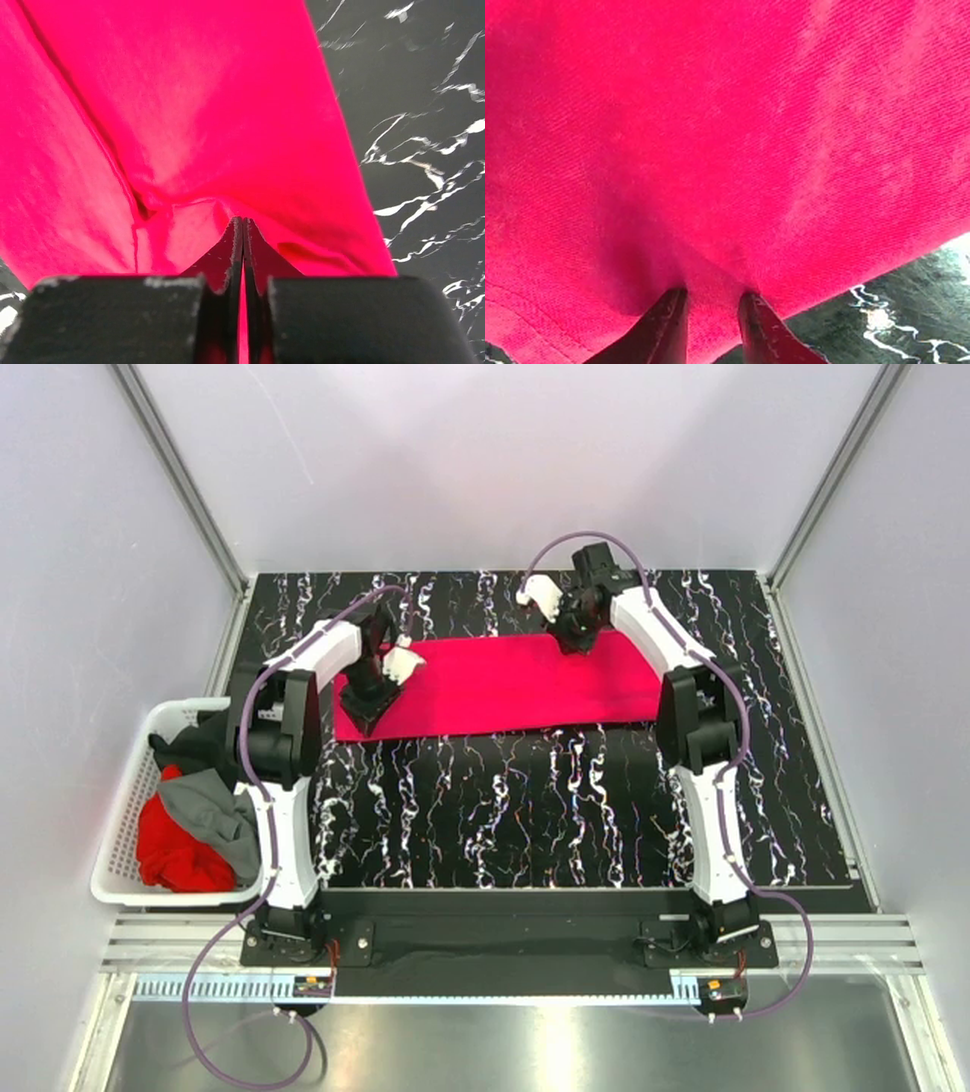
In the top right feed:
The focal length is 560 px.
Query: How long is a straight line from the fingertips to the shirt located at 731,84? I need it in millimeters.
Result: About 69 mm.
